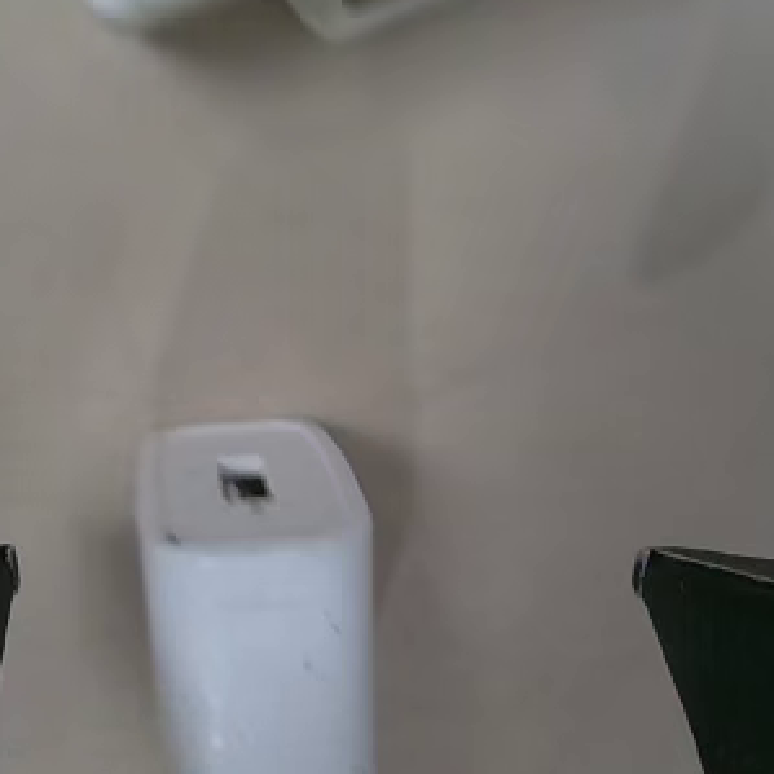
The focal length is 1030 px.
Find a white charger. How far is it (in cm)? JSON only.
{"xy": [254, 666], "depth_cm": 10.8}
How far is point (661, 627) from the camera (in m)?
0.102
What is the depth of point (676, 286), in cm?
13.7
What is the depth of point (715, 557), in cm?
9.5
